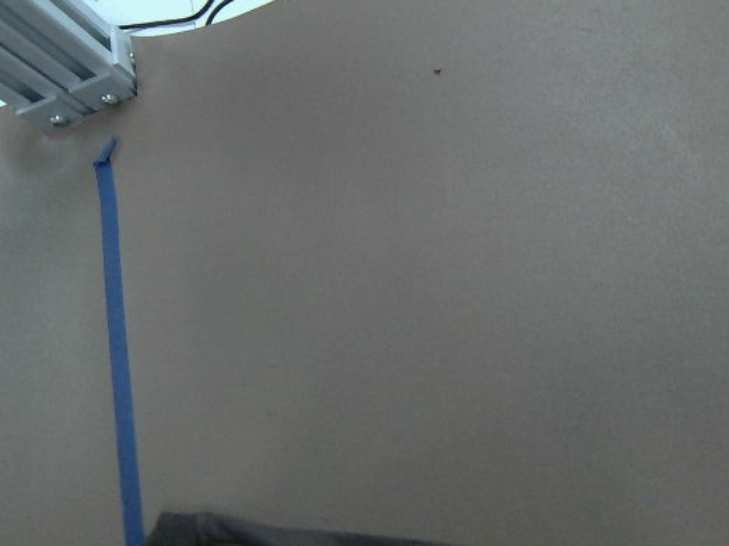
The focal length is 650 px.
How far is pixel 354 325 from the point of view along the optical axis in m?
0.287

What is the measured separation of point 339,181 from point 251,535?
0.162 meters

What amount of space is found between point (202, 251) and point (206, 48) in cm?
11.7

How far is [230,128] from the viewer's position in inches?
13.29

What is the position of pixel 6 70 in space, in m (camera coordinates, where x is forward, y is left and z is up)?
(0.325, 0.176, 0.099)

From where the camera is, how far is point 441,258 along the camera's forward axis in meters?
0.282

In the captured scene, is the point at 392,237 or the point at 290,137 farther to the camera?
the point at 290,137

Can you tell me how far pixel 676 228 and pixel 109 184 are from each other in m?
0.281

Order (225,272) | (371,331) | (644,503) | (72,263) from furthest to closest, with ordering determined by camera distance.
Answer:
(72,263), (225,272), (371,331), (644,503)

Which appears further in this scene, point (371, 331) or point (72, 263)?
point (72, 263)

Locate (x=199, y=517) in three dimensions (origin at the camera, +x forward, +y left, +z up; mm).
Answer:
(285, 71, -106)

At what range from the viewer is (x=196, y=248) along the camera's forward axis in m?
0.324

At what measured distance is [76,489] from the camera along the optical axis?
30.9cm

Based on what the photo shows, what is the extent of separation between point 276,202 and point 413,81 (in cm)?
8.8

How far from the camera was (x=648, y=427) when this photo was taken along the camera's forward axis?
0.237 metres

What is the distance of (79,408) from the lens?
32.1 cm

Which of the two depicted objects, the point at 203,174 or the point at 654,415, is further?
the point at 203,174

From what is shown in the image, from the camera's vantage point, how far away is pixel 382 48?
0.322m

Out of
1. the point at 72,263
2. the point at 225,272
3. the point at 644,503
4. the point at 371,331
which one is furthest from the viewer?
the point at 72,263

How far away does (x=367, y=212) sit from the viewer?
300mm

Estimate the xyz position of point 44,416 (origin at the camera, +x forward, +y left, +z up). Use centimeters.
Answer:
(32.6, 15.8, -7.1)

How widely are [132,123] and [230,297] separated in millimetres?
121

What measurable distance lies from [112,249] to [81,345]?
50 millimetres
